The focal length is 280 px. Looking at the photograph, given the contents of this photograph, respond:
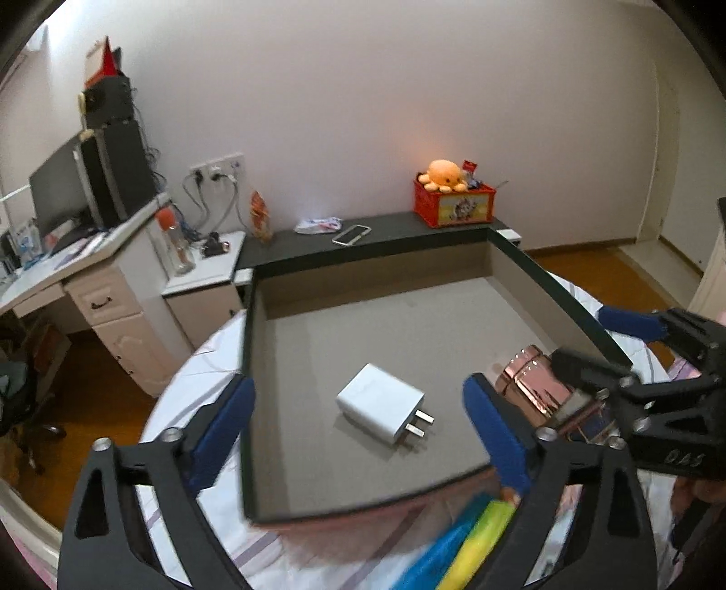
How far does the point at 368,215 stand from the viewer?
1261 mm

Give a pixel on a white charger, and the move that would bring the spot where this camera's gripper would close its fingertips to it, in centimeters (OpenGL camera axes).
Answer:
(380,405), offset (1.7, -3.7, -4.7)

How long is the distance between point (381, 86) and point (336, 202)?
0.56 metres

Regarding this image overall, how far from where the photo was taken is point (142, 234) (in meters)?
0.76

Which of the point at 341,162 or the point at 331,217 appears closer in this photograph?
the point at 341,162

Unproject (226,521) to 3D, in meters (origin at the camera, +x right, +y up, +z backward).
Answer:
(-0.088, -0.152, -0.129)

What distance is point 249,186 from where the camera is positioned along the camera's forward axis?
1062 mm

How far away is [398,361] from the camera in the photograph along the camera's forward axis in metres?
0.23

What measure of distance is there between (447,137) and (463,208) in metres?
0.36

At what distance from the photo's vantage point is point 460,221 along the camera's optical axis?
1.12 m

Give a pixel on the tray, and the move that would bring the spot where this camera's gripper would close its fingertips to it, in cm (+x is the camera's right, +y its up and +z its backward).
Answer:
(563, 309), offset (19.2, 2.5, -7.7)

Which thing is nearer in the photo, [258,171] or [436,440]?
[436,440]

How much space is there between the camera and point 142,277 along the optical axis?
742 mm

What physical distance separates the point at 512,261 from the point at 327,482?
27.9cm

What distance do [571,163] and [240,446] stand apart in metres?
2.03

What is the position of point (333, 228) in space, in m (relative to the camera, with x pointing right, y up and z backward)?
(-0.095, 0.291, -1.138)

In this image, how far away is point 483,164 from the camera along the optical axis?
46.94 inches

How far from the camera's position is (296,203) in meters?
1.16
